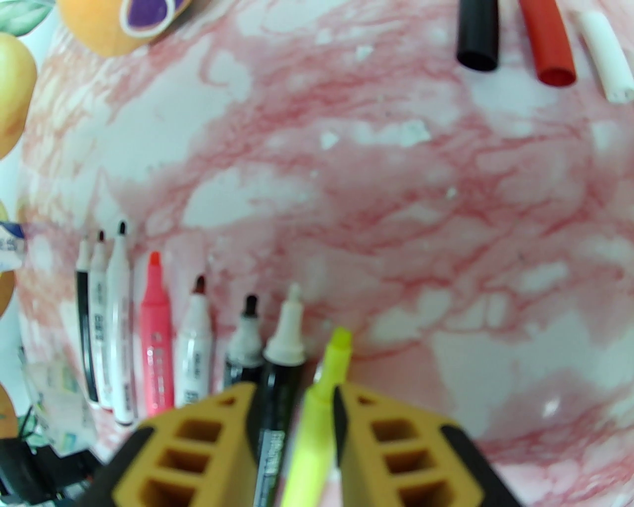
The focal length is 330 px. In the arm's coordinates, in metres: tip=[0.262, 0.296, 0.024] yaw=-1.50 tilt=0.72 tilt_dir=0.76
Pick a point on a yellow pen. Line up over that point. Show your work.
Yellow pen: at (311, 425)
Spot straight below the gripper: (327, 386)
Gap right in the image ≈ -0.005 m
Gap up in the image ≈ -0.017 m
Image right, in the arm's axes = (cos(yaw), sin(yaw)) = (cos(-1.50), sin(-1.50)) = (0.071, -0.997)
Image up, in the arm's axes = (-sin(yaw), cos(yaw)) = (0.997, 0.071)
Move = gap right × image right + gap up × image up = -0.005 × (0.071, -0.997) + (-0.017) × (0.997, 0.071) = (-0.017, 0.004) m
Goal = tip + move = (0.262, 0.296) + (-0.017, 0.004) = (0.245, 0.300) m
Distance to move = √((-0.017)² + 0.004²) = 0.017 m
Lined up before moving (within 0.02 m)? 0.017 < 0.02, so yes
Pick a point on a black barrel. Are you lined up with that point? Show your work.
Black barrel: at (275, 396)
Spot straight below the gripper: (327, 386)
Gap right in the image ≈ -0.018 m
Gap up in the image ≈ -0.006 m
Image right, in the arm's axes = (cos(yaw), sin(yaw)) = (cos(-1.50), sin(-1.50)) = (0.071, -0.997)
Image up, in the arm's axes = (-sin(yaw), cos(yaw)) = (0.997, 0.071)
Move = gap right × image right + gap up × image up = -0.018 × (0.071, -0.997) + (-0.006) × (0.997, 0.071) = (-0.007, 0.018) m
Goal = tip + move = (0.262, 0.296) + (-0.007, 0.018) = (0.255, 0.314) m
Distance to move = √((-0.007)² + 0.018²) = 0.019 m
Lined up (within 0.02 m)? 0.019 < 0.02, so yes
